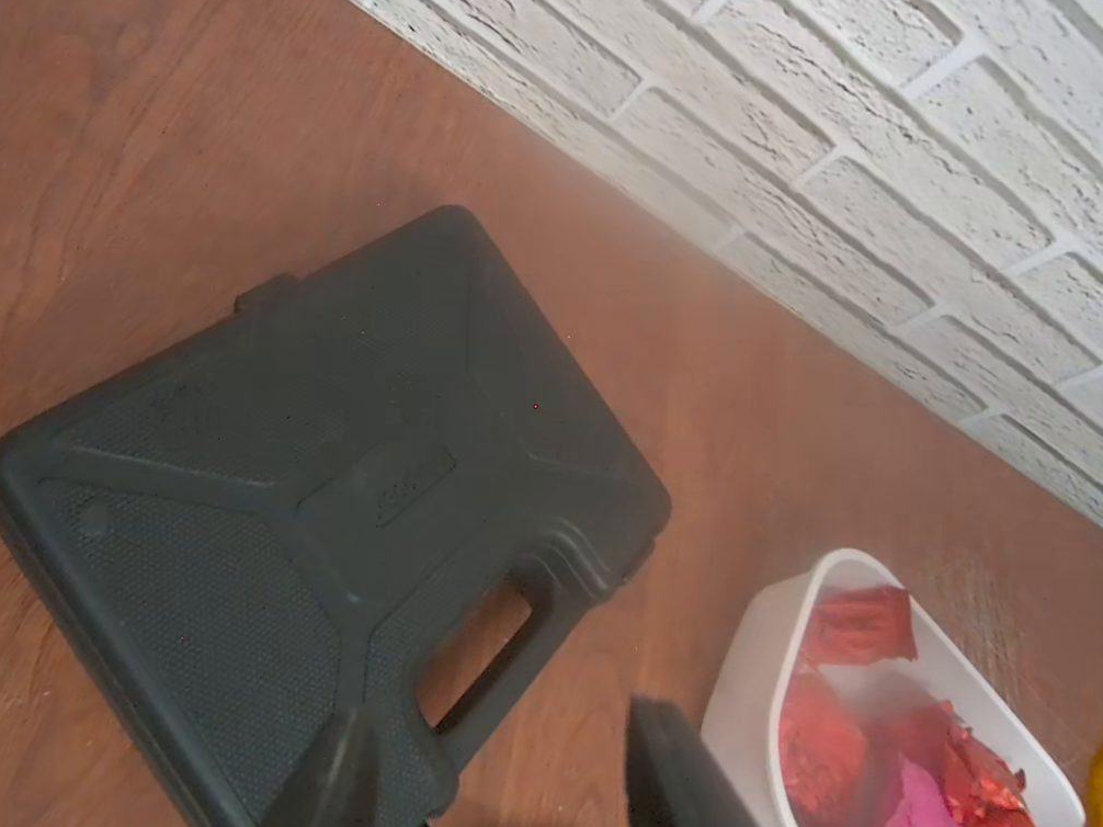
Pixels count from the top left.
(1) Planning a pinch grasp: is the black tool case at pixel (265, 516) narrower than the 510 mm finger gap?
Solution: Yes.
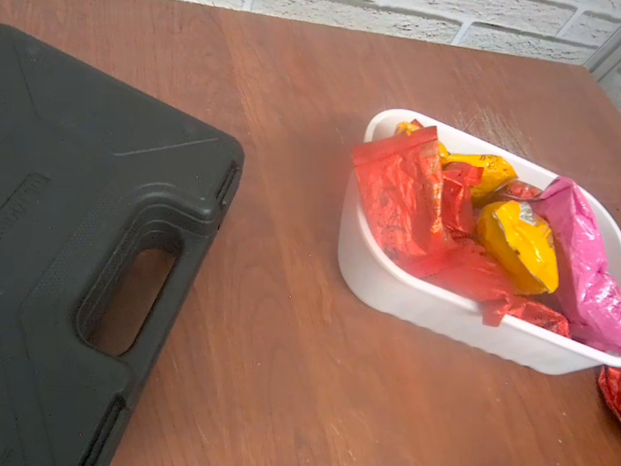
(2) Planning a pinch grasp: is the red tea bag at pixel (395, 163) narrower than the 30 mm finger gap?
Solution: No.
